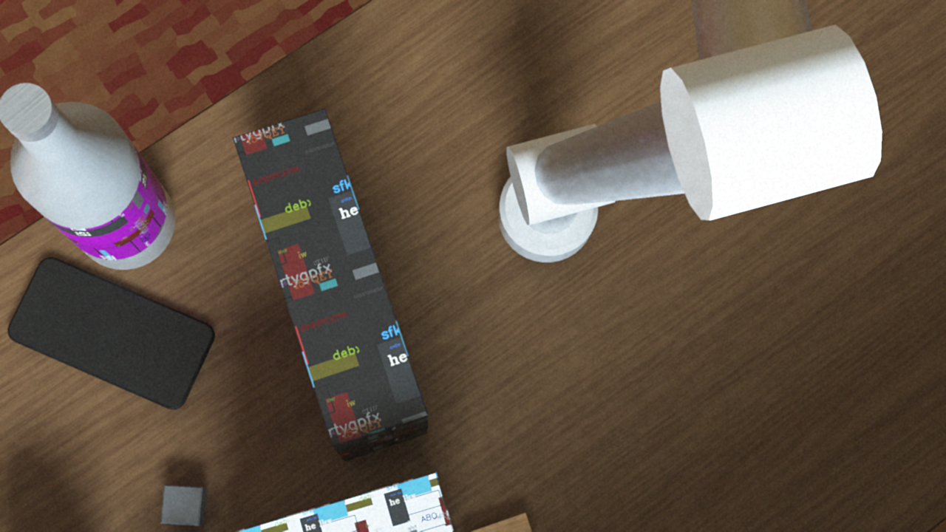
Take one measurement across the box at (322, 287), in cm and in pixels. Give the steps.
Actual span: about 6.4 cm
Endpoints: (285, 300), (378, 269)
Apparent span = sqrt((378 - 285)^2 + (300 - 269)^2) = 98 px
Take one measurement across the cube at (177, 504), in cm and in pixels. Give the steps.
Actual span: about 3.1 cm
Endpoints: (162, 503), (205, 507)
Apparent span = sqrt((205 - 162)^2 + (507 - 503)^2) = 43 px
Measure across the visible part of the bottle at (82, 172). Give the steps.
Actual span: about 7.4 cm
Endpoints: (43, 216), (122, 129)
Apparent span = sqrt((122 - 43)^2 + (216 - 129)^2) = 118 px
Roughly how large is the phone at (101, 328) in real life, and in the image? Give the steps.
Actual span: about 14.3 cm
Endpoints: (23, 294), (199, 371)
Apparent span = sqrt((199 - 23)^2 + (371 - 294)^2) = 192 px
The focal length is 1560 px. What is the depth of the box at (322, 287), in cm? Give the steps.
Distance from the camera = focal length * actual span / apparent span = 1560 * 6.4 / 98 = 101.9 cm
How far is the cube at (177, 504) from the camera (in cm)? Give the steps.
Distance from the camera = focal length * actual span / apparent span = 1560 * 3.1 / 43 = 112.5 cm
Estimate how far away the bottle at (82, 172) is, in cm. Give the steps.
Distance from the camera = focal length * actual span / apparent span = 1560 * 7.4 / 118 = 97.8 cm
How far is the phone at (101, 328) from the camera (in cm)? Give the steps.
Distance from the camera = focal length * actual span / apparent span = 1560 * 14.3 / 192 = 116.2 cm
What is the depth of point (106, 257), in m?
1.124
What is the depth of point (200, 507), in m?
1.115
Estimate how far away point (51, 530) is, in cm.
113.5
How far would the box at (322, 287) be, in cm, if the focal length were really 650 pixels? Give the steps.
Distance from the camera = focal length * actual span / apparent span = 650 * 6.4 / 98 = 42.4 cm
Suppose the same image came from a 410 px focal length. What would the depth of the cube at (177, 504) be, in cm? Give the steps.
Distance from the camera = focal length * actual span / apparent span = 410 * 3.1 / 43 = 29.6 cm
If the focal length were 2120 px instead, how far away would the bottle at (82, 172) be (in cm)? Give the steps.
Distance from the camera = focal length * actual span / apparent span = 2120 * 7.4 / 118 = 132.9 cm
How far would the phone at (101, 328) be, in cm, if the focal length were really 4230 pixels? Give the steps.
Distance from the camera = focal length * actual span / apparent span = 4230 * 14.3 / 192 = 315.0 cm
